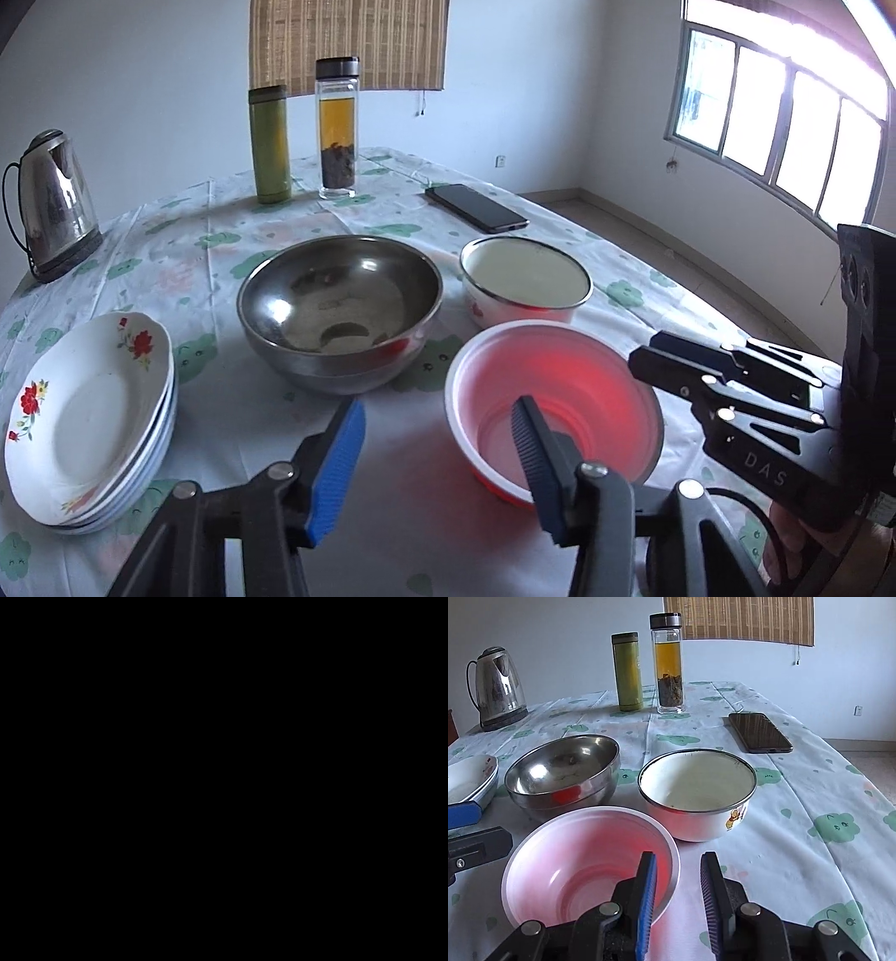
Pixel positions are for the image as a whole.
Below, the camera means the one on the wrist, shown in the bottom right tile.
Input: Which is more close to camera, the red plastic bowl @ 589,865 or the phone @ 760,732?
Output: the red plastic bowl
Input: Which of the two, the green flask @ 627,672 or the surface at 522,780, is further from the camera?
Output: The green flask @ 627,672 is farther.
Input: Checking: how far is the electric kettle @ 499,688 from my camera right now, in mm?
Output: Depth: 595 mm.
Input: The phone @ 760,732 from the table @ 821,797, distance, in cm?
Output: It's about 17.9 cm.
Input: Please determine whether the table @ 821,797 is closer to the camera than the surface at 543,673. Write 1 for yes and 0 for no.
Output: 1
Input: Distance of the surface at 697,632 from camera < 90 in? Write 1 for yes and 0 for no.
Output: 1
